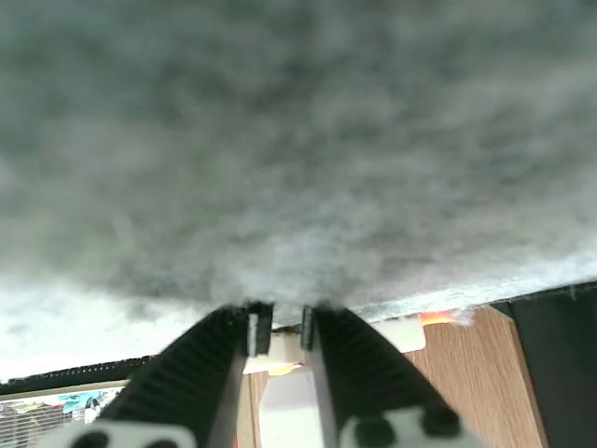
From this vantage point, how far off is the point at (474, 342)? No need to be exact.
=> Close to 64 cm.
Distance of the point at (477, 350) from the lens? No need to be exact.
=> 64 cm.
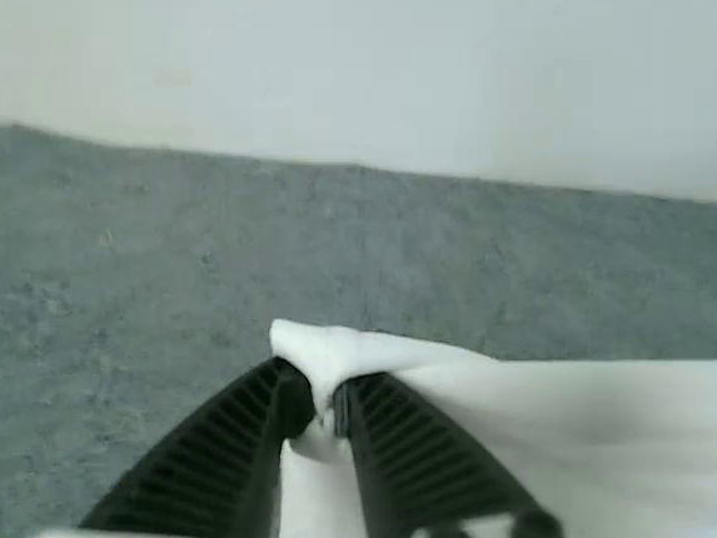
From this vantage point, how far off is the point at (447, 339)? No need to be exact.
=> Close to 39 cm.
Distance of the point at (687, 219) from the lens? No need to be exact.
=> 46 cm.
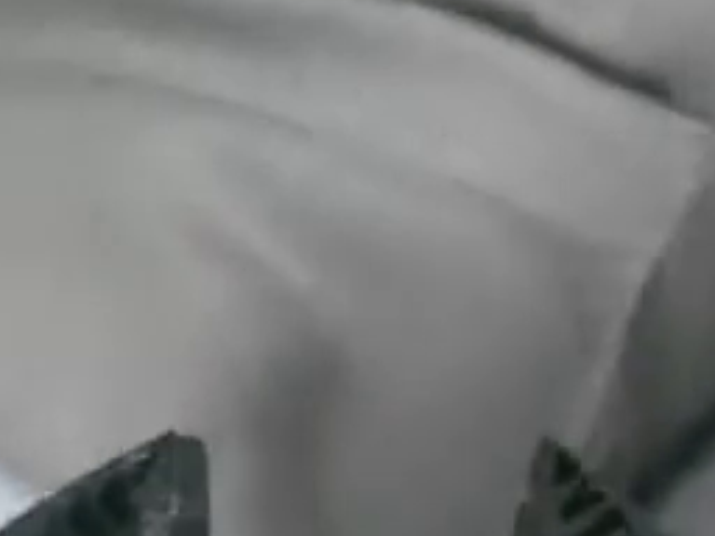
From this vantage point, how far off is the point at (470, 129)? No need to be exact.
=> Close to 16 cm.
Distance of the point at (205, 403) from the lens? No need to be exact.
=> 16 cm.
